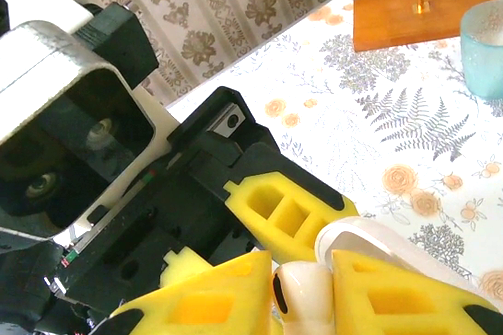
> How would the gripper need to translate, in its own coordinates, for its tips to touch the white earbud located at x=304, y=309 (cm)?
Right: 0.0 cm / down: 0.1 cm / back: 1.2 cm.
